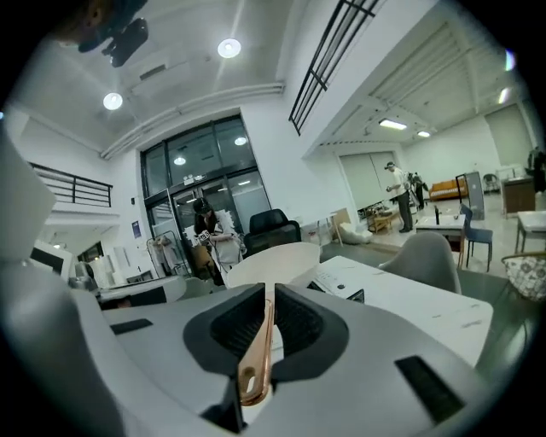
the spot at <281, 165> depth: 303 centimetres
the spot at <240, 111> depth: 311 centimetres
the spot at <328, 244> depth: 308 centimetres
